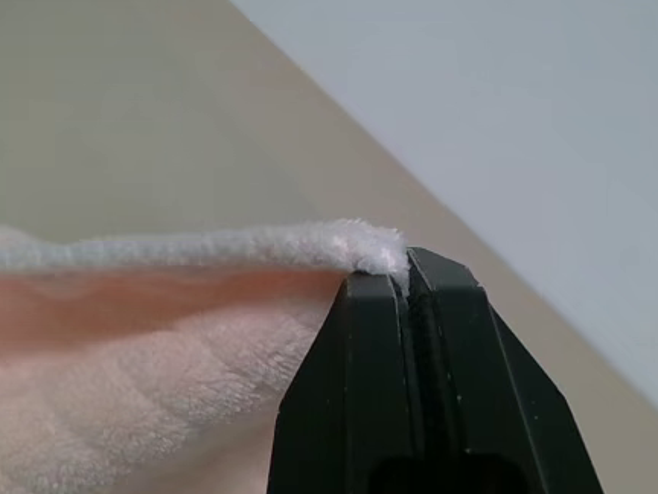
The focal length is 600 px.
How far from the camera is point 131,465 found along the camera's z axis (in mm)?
102

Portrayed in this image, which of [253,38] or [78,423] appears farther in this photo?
[253,38]

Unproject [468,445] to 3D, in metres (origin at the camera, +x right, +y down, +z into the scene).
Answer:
(0.014, 0.020, 0.060)

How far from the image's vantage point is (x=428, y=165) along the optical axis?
66.7 centimetres

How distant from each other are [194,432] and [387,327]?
0.136 ft

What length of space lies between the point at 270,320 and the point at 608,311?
555 mm

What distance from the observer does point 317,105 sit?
0.783 meters

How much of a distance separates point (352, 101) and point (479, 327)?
67.8 cm

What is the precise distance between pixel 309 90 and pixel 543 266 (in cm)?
39.4

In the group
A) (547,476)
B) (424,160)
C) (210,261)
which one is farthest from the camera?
(424,160)

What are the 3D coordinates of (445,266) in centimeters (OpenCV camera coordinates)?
(1.7, 0.3, 8.7)

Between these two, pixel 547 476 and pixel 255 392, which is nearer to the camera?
pixel 547 476

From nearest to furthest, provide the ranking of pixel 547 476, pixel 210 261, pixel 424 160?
pixel 547 476 → pixel 210 261 → pixel 424 160

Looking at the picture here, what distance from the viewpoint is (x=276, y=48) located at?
2.718ft

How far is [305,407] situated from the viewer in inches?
2.62

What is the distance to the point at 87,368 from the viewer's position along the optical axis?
3.99 inches

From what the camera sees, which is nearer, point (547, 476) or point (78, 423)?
point (547, 476)

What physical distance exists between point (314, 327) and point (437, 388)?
2.6cm

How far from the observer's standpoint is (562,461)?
0.061 m

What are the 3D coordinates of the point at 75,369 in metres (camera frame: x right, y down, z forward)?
(-0.043, 0.021, 0.103)

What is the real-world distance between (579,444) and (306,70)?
2.454 feet

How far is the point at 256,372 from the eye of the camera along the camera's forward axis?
0.298 feet

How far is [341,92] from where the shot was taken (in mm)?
733
